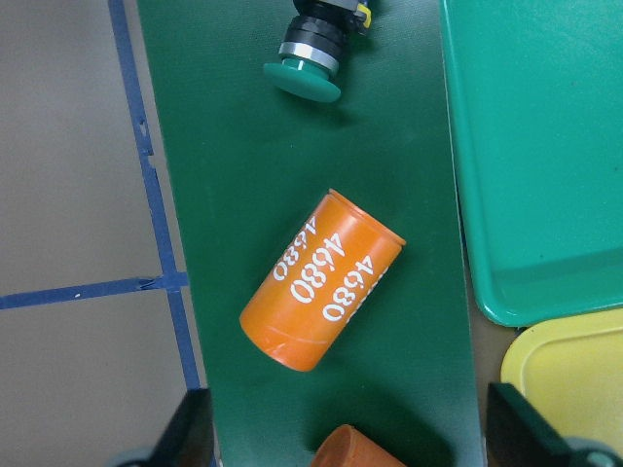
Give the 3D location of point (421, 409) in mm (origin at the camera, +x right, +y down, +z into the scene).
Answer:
(61, 99, 254)

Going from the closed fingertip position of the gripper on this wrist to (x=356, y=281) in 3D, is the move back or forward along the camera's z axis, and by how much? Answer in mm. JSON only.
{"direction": "forward", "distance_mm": 46}

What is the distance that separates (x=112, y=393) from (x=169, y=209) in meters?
0.14

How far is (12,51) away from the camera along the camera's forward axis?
0.30 metres

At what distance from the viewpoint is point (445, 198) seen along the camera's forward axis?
237 millimetres

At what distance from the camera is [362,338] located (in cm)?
24.8

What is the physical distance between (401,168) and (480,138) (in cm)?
9.6

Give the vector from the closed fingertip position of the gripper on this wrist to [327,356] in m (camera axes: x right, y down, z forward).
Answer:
(-0.004, 0.010, 0.090)

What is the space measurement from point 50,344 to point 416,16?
322 mm

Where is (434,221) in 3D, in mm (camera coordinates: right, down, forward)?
(64, -6, 238)

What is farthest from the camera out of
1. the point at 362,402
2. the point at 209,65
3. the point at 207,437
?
the point at 362,402

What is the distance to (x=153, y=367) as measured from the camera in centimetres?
32.7

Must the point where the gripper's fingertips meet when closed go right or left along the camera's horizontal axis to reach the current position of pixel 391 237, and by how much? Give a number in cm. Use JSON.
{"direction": "right", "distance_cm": 2.4}

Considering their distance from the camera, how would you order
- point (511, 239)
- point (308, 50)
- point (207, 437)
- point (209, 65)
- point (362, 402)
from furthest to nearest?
point (511, 239)
point (362, 402)
point (209, 65)
point (308, 50)
point (207, 437)

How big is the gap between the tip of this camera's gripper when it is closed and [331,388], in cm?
9.7

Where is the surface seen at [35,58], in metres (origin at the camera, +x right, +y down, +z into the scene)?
(-0.183, -0.115, 0.296)

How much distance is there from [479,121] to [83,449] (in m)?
0.37

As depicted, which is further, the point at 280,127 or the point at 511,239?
the point at 511,239

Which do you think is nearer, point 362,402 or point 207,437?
point 207,437

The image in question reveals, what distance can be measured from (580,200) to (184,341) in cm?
29.0

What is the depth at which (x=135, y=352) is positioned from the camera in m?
0.33

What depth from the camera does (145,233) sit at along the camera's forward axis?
31.2 centimetres

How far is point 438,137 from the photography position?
232 millimetres

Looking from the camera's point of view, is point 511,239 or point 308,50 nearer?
point 308,50

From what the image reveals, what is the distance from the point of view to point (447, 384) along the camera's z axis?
252 millimetres

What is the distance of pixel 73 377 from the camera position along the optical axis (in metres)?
0.33

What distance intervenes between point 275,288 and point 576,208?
220mm
